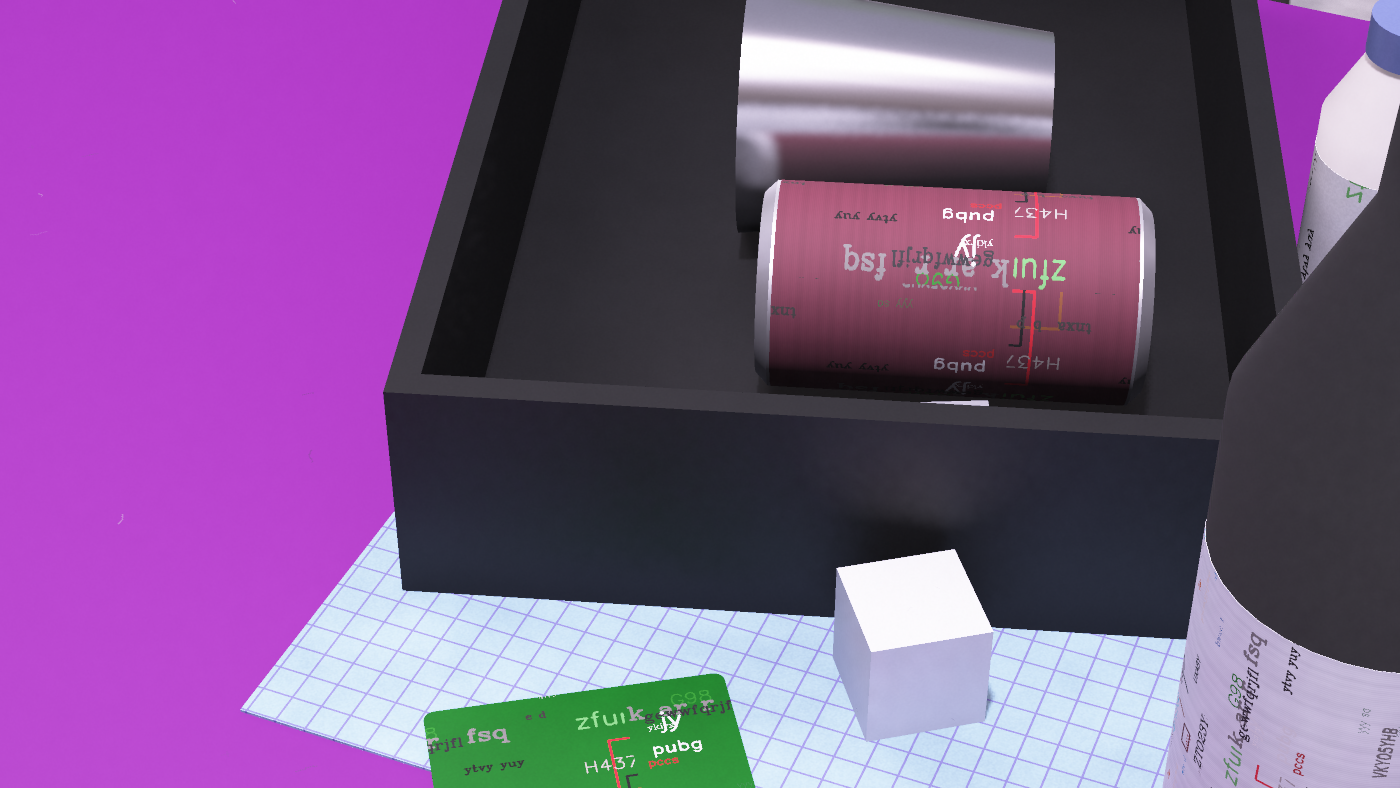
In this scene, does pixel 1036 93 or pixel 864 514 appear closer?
pixel 864 514

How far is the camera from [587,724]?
2.342ft

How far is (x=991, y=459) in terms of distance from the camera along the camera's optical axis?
0.71 meters

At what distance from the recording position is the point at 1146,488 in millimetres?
708

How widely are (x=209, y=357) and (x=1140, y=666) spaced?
1.064 feet

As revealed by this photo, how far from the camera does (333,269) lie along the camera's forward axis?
888 millimetres

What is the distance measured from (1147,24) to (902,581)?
1.252 feet

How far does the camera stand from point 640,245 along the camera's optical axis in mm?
893

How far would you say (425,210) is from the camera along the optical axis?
91.7 cm

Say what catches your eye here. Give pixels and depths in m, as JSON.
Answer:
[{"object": "cup", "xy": [889, 100], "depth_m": 0.842}, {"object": "block", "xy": [911, 645], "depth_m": 0.690}]

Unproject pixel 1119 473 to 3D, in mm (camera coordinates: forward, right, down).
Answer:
(706, 116, 22)

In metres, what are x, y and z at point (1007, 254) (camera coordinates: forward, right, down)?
(0.783, 0.094, -0.043)

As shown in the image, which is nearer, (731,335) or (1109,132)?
(731,335)

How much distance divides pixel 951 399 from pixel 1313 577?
1.040 feet

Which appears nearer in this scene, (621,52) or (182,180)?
(182,180)

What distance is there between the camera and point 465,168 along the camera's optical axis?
801mm

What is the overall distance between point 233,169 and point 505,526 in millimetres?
260

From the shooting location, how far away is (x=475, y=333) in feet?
2.66
